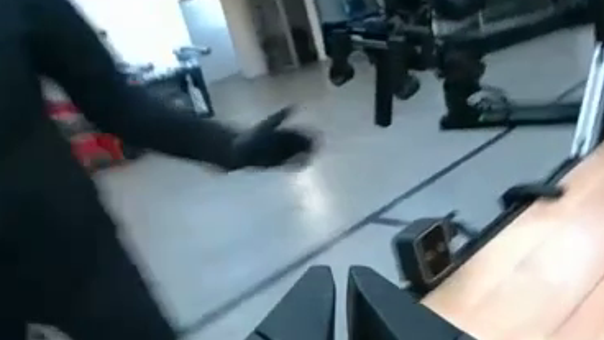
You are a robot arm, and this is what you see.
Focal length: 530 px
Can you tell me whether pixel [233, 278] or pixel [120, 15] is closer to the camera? Pixel [233, 278]
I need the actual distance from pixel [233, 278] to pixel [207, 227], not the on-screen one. Approximately 2.6 ft
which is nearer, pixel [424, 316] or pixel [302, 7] Pixel [424, 316]
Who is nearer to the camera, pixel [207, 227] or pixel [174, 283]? Pixel [174, 283]
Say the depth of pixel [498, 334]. Approximately 1.2 ft
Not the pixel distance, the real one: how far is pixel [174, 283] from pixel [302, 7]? Approximately 10.2 ft
